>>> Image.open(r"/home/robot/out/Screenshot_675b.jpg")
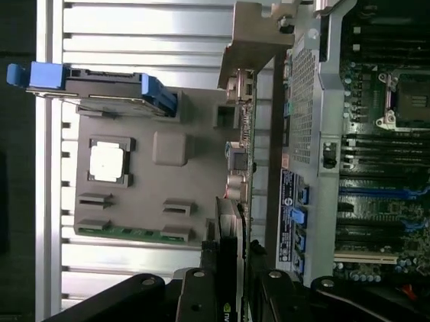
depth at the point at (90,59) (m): 0.40
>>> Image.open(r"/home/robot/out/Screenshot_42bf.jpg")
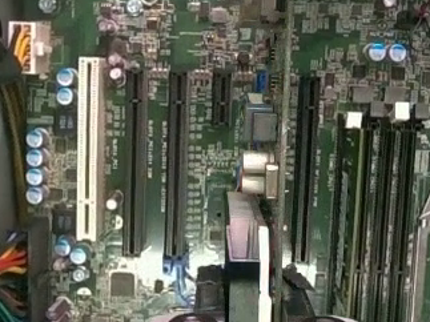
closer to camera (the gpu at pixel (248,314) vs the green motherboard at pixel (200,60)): gpu
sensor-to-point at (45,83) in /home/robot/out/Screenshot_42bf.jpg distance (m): 0.25
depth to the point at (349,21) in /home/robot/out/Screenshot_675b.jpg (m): 0.35
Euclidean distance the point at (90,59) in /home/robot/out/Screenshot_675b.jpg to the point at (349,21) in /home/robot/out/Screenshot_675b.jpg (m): 0.33
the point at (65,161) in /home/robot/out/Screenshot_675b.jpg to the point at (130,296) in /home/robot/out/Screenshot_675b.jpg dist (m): 0.37
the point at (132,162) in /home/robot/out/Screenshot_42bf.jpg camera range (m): 0.26
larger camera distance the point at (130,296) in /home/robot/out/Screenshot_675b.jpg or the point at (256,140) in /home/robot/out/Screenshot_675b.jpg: point at (256,140) in /home/robot/out/Screenshot_675b.jpg
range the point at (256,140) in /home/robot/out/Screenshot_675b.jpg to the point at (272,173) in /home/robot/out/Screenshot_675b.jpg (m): 0.05
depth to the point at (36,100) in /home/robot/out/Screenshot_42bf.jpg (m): 0.26
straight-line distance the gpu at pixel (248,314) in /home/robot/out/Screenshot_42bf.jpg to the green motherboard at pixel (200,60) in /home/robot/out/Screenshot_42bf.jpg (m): 0.15
